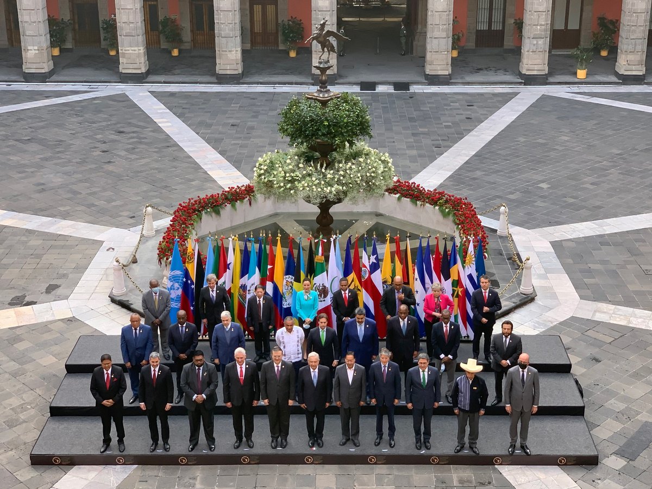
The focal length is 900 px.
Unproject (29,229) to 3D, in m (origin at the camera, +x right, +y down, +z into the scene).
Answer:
(-6.45, -0.32, 19.55)

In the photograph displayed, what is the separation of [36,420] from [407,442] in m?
5.28

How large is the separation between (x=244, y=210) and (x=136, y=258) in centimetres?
273

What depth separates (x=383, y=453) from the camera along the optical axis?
12023 mm

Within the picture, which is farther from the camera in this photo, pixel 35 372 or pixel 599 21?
pixel 599 21

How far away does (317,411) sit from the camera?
12047mm

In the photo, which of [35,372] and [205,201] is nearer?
[35,372]

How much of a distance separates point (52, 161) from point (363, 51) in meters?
17.2

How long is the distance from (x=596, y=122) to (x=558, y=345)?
15.4 meters

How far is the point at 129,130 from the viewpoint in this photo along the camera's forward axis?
27109 mm

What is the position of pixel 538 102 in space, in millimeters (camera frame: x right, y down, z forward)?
(7099, -4724, 30016)

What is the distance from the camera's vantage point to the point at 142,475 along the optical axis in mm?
11797

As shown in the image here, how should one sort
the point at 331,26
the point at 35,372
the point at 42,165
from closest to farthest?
the point at 35,372 → the point at 42,165 → the point at 331,26

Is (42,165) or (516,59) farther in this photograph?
(516,59)

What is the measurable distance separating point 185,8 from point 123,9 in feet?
17.2

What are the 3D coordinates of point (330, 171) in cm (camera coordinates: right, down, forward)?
(9, -135, 1656)

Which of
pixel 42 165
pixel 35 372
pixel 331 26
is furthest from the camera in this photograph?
pixel 331 26

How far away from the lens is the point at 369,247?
59.6 feet

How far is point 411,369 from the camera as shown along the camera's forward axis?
11797 mm

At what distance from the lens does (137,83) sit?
32.9 metres

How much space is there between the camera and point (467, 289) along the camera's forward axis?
14688 millimetres

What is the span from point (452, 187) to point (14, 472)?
43.6 ft

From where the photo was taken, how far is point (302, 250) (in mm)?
17422
